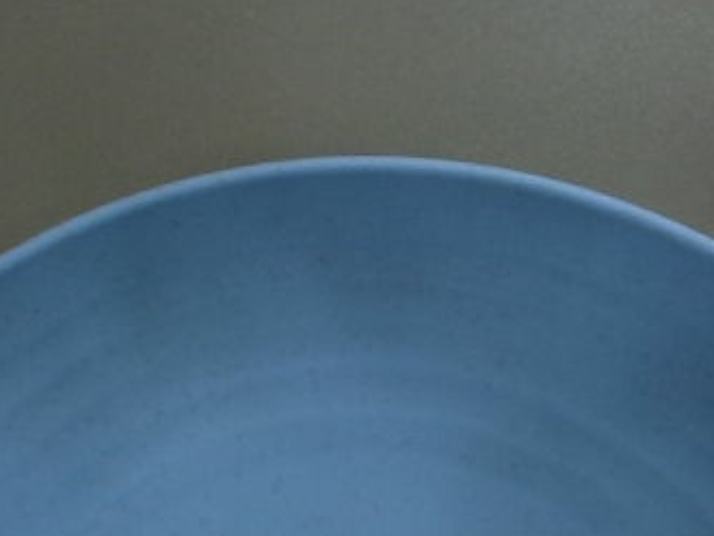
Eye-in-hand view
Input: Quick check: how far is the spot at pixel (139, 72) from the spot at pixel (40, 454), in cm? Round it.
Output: 8 centimetres
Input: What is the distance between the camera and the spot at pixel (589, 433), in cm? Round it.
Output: 17 centimetres
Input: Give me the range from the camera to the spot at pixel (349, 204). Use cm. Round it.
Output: 17 centimetres
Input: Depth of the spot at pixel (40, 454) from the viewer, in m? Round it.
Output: 0.17 metres
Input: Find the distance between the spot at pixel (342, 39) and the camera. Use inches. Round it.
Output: 8 inches
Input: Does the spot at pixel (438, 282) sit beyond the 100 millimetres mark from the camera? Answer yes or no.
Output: yes
